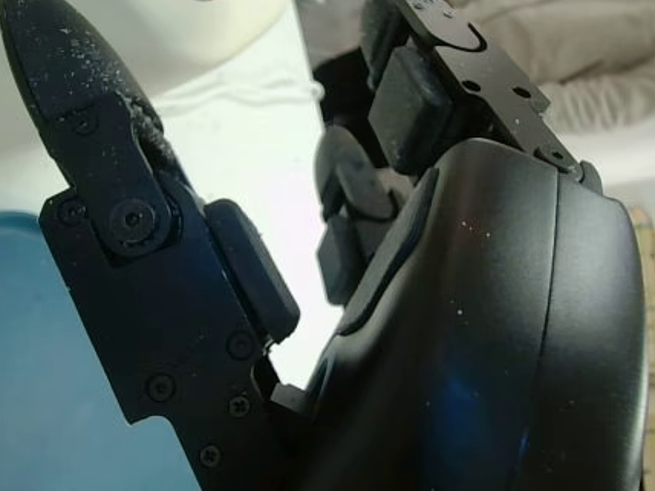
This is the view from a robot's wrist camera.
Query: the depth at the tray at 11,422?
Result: about 230 millimeters
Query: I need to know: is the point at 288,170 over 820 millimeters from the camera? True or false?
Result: false
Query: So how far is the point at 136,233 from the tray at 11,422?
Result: about 231 millimeters
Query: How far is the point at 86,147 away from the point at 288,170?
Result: about 468 millimeters
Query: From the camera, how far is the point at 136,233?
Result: about 67 millimeters
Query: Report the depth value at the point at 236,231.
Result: about 72 millimeters
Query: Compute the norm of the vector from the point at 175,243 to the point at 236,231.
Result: about 10 millimeters
